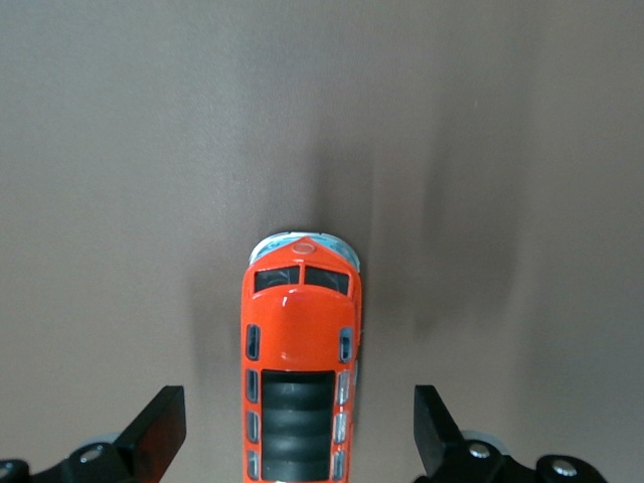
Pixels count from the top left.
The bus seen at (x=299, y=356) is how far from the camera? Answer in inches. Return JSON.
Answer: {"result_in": 5.7}
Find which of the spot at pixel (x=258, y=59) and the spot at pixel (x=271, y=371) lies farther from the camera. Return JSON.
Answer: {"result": "spot at pixel (x=258, y=59)"}
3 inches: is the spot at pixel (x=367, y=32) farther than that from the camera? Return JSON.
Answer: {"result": true}
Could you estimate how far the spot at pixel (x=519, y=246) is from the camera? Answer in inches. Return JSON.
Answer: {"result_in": 7.6}
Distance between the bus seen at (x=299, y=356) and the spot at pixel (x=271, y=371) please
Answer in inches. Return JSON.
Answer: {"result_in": 0.5}
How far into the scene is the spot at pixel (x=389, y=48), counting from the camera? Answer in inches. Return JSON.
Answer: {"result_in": 6.8}
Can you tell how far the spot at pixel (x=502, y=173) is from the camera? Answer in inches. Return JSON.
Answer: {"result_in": 7.3}
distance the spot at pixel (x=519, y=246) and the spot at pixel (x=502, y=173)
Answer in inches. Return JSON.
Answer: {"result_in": 1.5}
